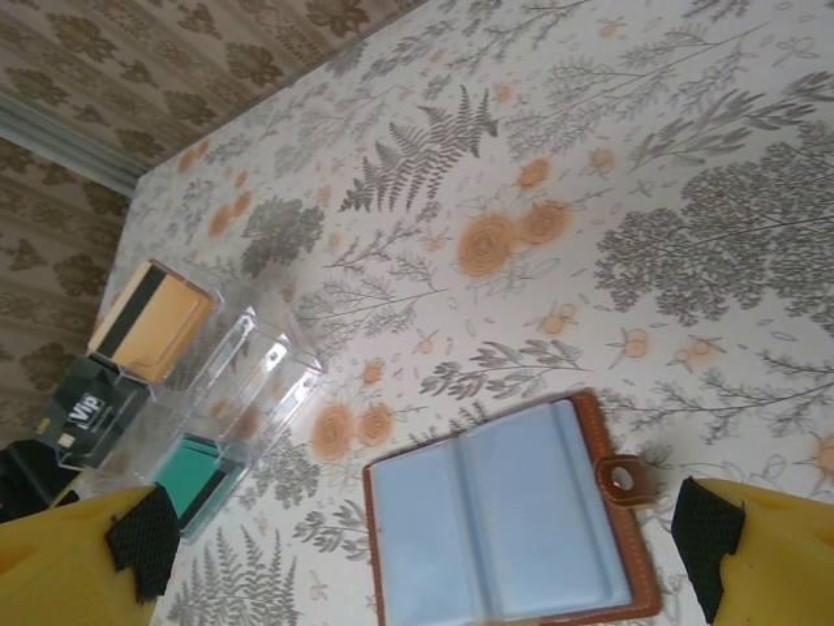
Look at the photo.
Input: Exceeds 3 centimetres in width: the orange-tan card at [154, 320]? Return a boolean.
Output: true
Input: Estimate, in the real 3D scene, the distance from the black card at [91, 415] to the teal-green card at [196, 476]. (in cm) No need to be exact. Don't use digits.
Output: nine centimetres
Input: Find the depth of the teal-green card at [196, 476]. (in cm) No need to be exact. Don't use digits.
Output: forty centimetres
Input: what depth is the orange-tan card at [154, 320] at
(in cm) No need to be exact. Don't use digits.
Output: thirty-seven centimetres
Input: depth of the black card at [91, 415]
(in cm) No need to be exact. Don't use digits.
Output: thirty-nine centimetres
